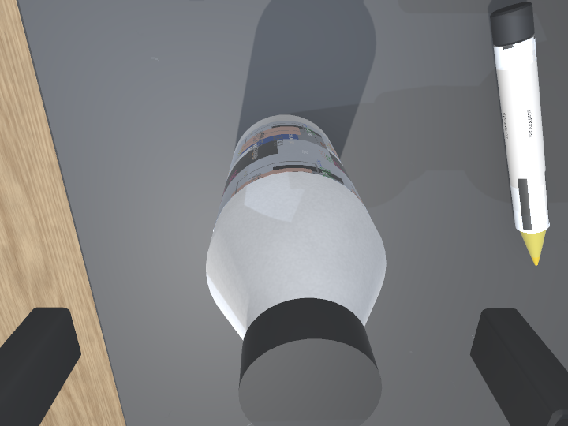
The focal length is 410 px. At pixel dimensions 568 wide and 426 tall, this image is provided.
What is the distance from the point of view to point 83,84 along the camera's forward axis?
0.200 metres

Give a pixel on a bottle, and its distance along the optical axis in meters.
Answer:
[297, 271], 0.098 meters

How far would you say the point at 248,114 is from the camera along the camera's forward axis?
209 mm

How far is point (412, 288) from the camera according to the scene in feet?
0.849

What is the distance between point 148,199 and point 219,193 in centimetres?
4.0

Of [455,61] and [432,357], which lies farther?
[432,357]

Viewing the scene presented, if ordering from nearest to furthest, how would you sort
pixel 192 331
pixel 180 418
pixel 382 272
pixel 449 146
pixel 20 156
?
1. pixel 382 272
2. pixel 449 146
3. pixel 192 331
4. pixel 180 418
5. pixel 20 156

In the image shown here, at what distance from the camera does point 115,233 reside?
0.771 feet

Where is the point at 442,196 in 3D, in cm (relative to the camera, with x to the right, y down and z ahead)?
(9.1, -1.0, 23.2)

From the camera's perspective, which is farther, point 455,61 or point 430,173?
point 430,173

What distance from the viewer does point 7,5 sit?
0.952 meters

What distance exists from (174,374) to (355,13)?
25.1 cm

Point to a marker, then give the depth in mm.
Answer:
[522,121], 199 mm

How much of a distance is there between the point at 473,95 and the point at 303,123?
0.298 ft

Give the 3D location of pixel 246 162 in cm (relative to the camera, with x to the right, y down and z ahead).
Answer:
(-1.4, -1.9, 15.4)

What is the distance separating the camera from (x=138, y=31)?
0.627 ft

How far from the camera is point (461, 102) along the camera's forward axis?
0.691 feet

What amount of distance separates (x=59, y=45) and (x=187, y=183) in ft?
0.290

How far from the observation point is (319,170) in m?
0.133
